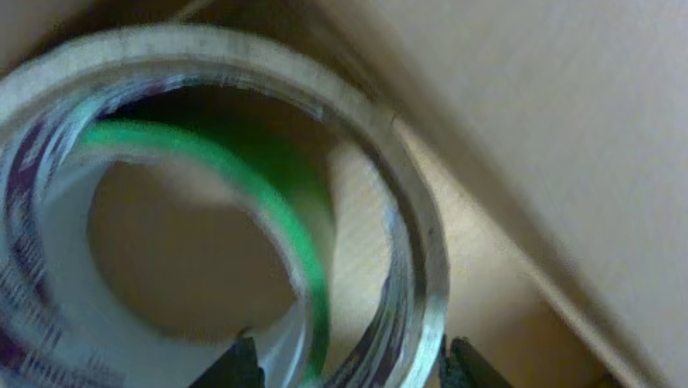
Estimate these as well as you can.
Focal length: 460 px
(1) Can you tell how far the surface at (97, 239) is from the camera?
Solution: ~15.5 centimetres.
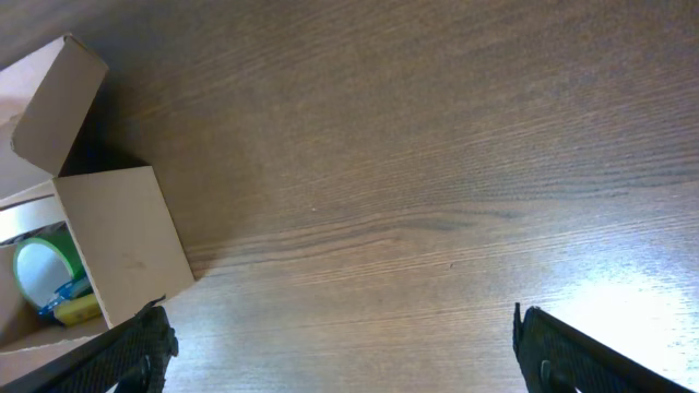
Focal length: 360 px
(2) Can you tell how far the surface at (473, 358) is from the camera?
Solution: ~31.5 centimetres.
